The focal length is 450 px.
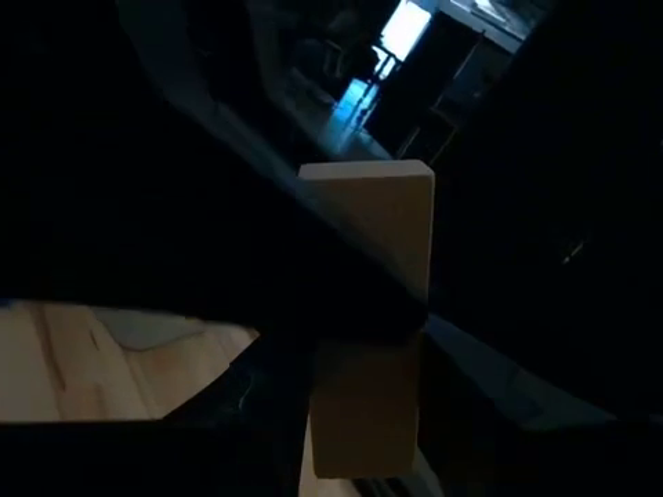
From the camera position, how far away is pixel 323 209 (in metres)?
0.08

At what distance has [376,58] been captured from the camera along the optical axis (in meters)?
4.75

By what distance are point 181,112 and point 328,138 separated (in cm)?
513.7

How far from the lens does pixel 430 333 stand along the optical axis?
9.2 cm

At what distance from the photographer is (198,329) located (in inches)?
20.36

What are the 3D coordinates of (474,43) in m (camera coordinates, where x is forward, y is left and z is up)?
(4.132, -1.309, 1.878)

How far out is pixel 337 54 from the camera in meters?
4.88

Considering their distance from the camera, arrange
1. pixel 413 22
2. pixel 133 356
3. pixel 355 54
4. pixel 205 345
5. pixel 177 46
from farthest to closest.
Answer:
pixel 355 54 > pixel 413 22 > pixel 205 345 > pixel 133 356 > pixel 177 46

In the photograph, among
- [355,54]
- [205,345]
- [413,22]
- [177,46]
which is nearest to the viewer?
[177,46]

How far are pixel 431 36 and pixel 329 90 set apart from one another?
1.22 m

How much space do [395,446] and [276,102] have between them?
8.6 cm

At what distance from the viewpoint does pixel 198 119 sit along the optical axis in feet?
0.21

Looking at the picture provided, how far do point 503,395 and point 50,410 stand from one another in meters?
0.41

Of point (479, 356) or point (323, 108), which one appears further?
point (323, 108)

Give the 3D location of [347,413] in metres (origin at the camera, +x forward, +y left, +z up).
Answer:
(0.101, -0.004, -0.037)

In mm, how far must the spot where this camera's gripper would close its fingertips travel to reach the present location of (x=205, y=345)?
447

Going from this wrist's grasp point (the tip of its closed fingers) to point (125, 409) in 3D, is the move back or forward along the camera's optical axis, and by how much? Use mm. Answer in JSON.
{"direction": "forward", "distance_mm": 295}

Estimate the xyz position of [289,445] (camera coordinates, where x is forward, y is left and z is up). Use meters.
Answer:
(0.074, 0.007, -0.033)

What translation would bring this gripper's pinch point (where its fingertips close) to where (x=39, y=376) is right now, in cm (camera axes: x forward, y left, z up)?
(27.4, 26.3, -9.3)

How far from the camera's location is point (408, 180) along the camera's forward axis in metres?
0.08

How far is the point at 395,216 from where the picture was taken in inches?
3.36

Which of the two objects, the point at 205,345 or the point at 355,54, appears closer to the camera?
the point at 205,345

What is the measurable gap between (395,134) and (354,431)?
4776 mm

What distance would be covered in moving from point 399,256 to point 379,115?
4.95 metres

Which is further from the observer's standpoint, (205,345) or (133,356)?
(205,345)

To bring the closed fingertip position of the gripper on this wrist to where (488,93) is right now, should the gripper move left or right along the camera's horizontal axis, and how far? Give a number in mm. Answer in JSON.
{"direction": "right", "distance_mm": 496}

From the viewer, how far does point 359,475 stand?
10.9cm
